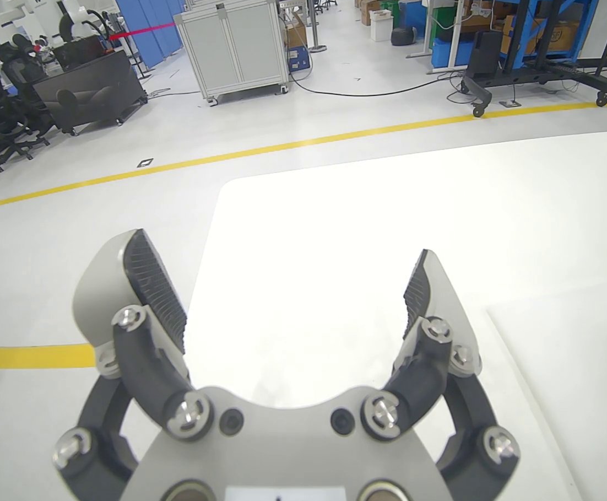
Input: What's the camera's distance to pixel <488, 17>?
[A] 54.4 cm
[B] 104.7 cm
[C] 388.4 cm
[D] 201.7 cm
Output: D
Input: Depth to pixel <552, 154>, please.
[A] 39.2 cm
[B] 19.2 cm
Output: A
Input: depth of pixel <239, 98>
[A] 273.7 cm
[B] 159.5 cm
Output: A
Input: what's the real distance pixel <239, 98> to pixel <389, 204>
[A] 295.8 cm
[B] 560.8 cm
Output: A
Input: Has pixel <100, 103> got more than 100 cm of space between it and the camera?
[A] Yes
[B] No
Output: A
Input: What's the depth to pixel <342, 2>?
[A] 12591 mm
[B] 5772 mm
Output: B
